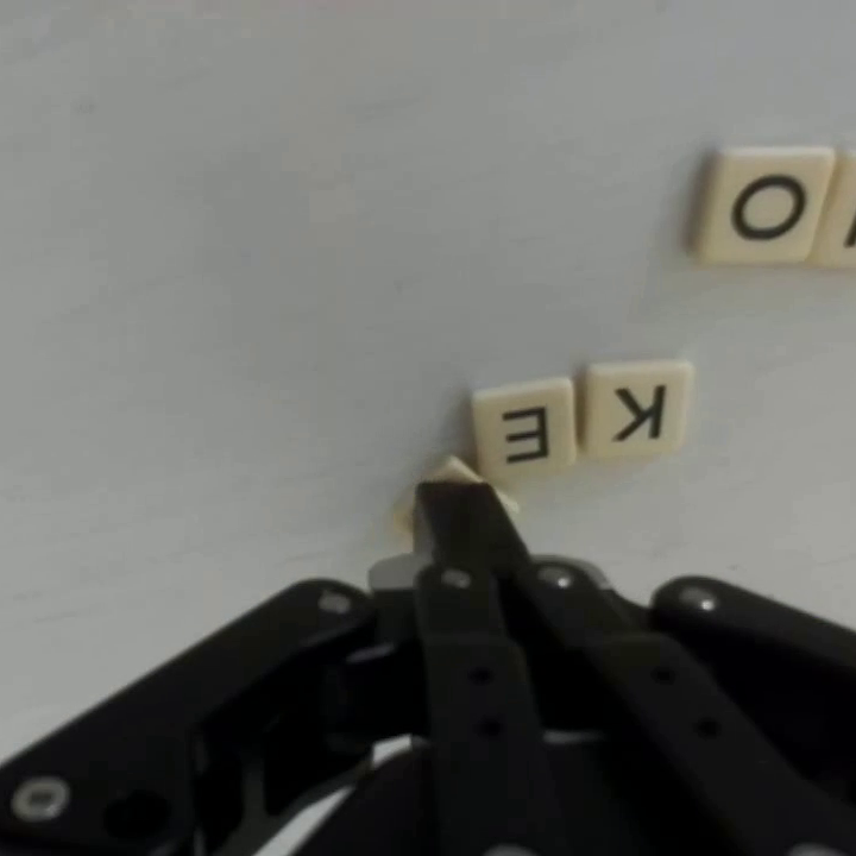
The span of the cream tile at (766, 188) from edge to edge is 2.0 centimetres.
